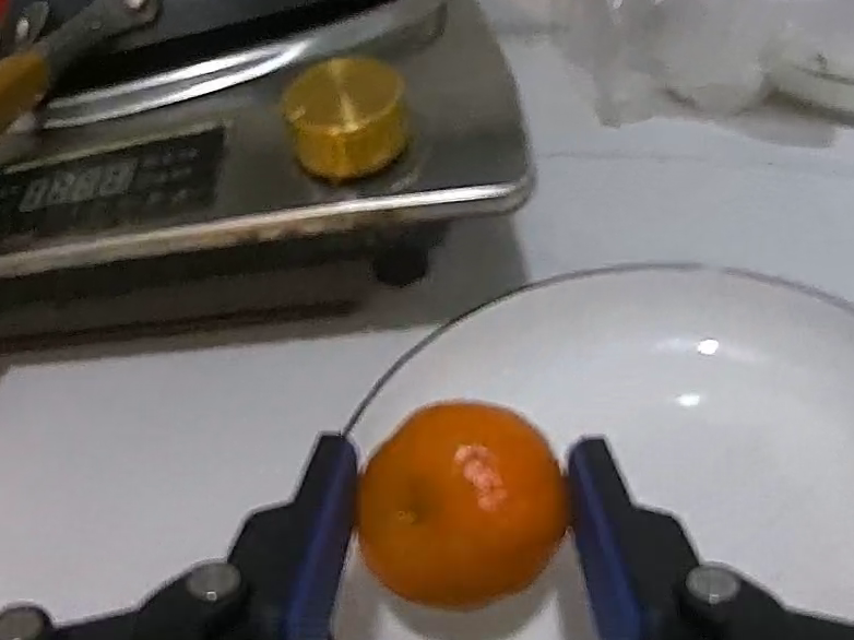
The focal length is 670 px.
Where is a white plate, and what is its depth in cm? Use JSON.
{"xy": [818, 460], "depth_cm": 16.7}
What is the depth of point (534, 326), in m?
0.20
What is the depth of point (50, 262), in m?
0.20
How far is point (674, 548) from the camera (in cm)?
8.5
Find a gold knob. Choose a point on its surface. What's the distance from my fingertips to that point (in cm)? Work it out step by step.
Where the fingertips would meet: pixel (456, 464), depth ≈ 13.1 cm
Gold knob: pixel (344, 109), depth ≈ 19.0 cm
Ahead = object depth - fingertip depth = 19.0 - 13.1 = 5.9 cm
Right of the fingertips ≈ -3.3 cm
Down from the fingertips ≈ -8.8 cm
Distance = √(ahead² + right² + down²) = √(5.9² + (-3.3)² + (-8.8)²) = 11.1 cm
